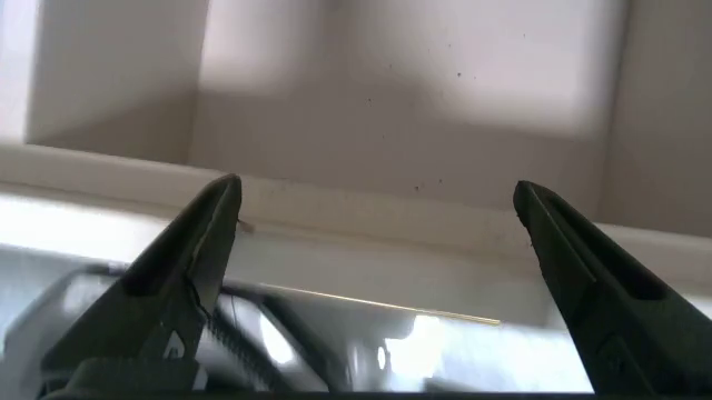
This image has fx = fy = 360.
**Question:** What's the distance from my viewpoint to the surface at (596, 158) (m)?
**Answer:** 0.265 m

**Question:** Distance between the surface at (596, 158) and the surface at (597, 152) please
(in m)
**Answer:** 0.004 m

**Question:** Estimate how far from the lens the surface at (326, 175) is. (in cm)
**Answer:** 27.8 cm

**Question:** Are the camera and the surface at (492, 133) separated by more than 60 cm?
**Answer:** No

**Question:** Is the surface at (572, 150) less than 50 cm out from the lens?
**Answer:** Yes

